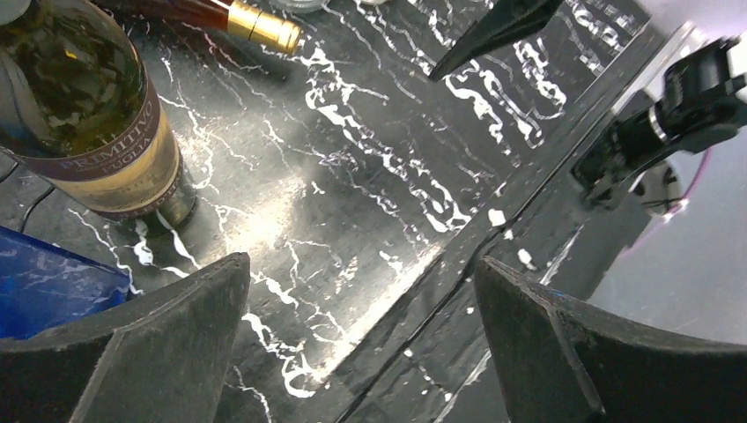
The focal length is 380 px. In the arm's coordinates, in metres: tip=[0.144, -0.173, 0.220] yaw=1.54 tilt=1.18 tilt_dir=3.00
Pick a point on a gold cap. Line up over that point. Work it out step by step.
Gold cap: at (255, 25)
Spot straight below the gripper: (299, 299)
Gap right in the picture ≈ -0.058 m
Gap up in the picture ≈ 0.236 m
Picture right, in the arm's axes = (cos(yaw), sin(yaw)) = (cos(1.54), sin(1.54)) = (0.031, 1.000)
Picture up, in the arm's axes = (-sin(yaw), cos(yaw)) = (-1.000, 0.031)
Move = gap right × picture right + gap up × picture up = -0.058 × (0.031, 1.000) + 0.236 × (-1.000, 0.031) = (-0.238, -0.051) m
New position = tip + move = (0.144, -0.173) + (-0.238, -0.051) = (-0.094, -0.224) m
Length of the move = √((-0.238)² + (-0.051)²) = 0.243 m
Lined up to begin with (within 0.02 m)? 0.243 ≥ 0.02, so no
